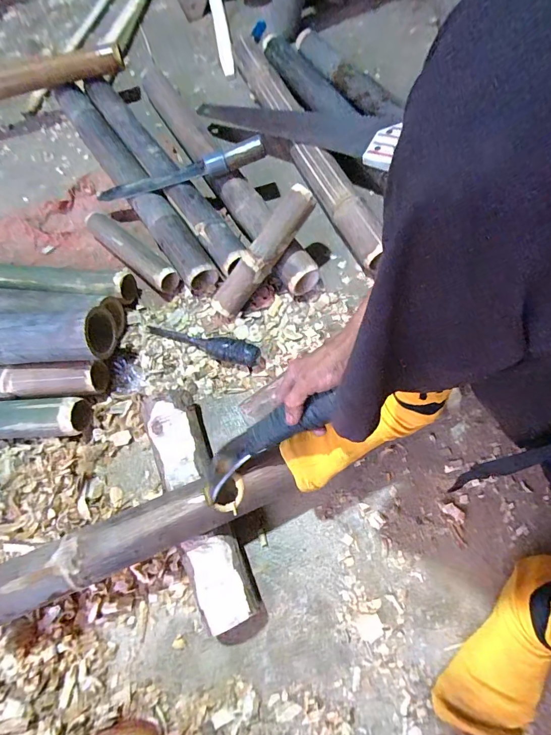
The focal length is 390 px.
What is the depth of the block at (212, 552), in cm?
52.6
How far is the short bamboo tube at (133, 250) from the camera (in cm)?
70.2
